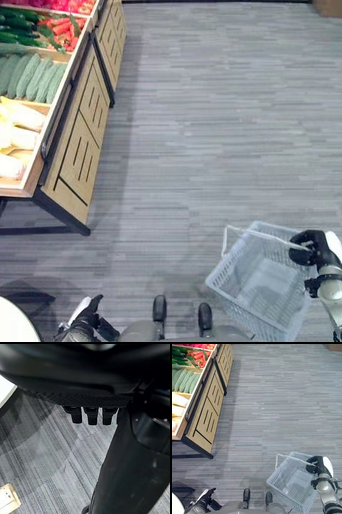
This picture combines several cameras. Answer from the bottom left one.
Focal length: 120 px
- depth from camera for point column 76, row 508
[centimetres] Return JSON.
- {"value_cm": 55.2}
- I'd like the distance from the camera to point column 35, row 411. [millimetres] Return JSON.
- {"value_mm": 746}
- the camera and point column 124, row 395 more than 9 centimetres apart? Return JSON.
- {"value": false}
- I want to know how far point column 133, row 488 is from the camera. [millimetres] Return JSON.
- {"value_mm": 58}
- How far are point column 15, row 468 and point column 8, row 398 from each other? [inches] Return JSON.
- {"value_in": 17.1}
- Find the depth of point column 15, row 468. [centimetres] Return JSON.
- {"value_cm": 63.6}
